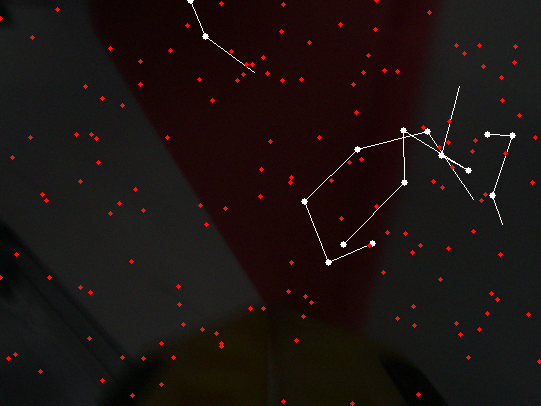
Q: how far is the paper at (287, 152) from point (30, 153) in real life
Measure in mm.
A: It comes to 157 mm.
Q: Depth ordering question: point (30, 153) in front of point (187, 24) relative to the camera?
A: no
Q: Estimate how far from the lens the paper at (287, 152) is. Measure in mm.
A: Looks like 79 mm.
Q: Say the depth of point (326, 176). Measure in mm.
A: 75 mm.
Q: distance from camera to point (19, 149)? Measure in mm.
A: Its depth is about 177 mm.
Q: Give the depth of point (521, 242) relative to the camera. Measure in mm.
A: The camera is 58 mm from point (521, 242).
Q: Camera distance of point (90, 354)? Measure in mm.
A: I'd say 210 mm.
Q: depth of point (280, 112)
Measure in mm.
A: Approximately 77 mm.
